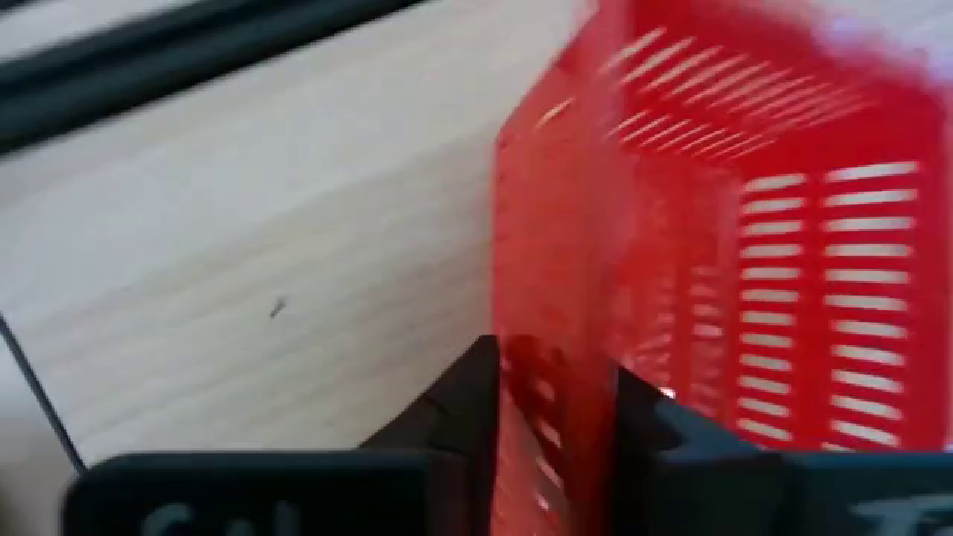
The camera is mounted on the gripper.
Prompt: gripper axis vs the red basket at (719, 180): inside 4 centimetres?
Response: no

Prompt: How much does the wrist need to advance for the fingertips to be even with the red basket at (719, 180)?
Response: 6 centimetres

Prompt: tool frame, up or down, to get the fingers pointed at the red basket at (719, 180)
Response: up

